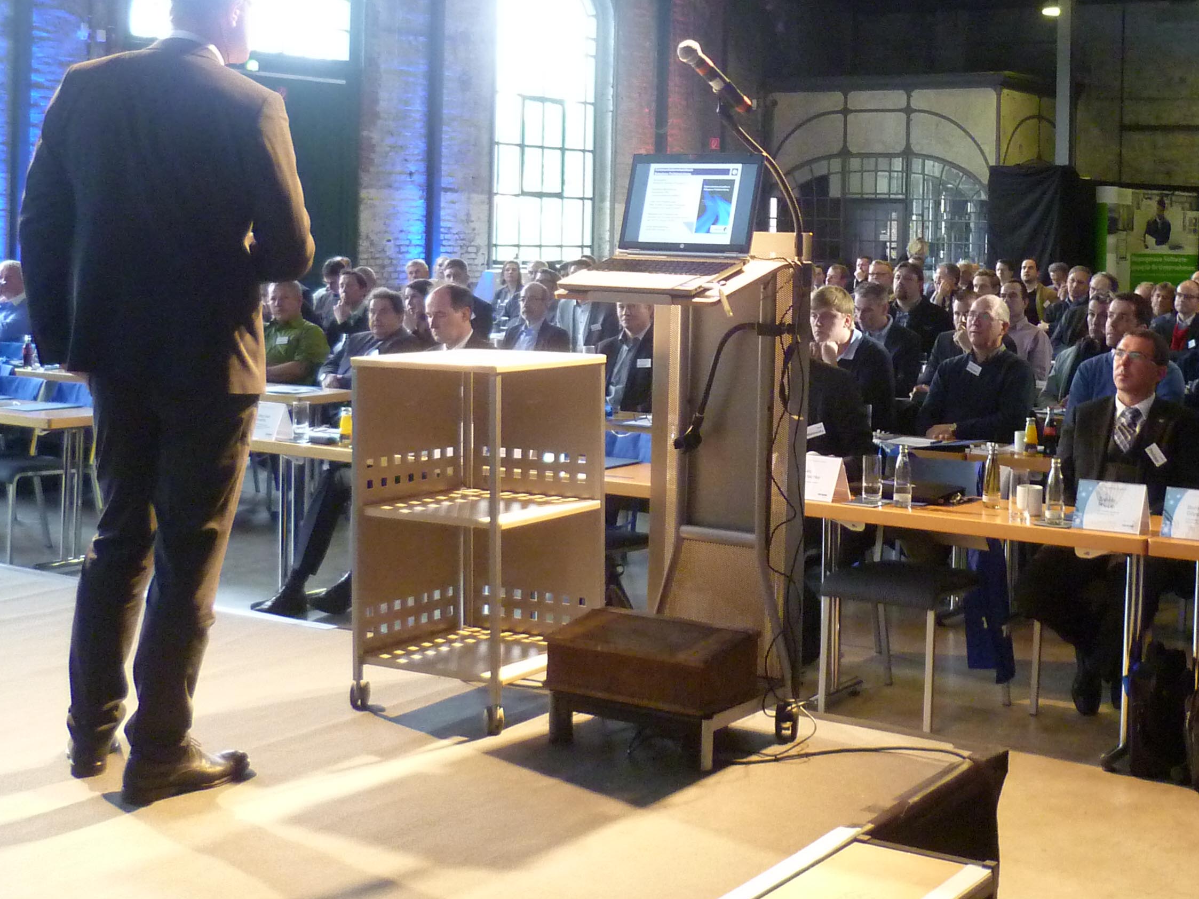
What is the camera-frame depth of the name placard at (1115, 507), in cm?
535.5
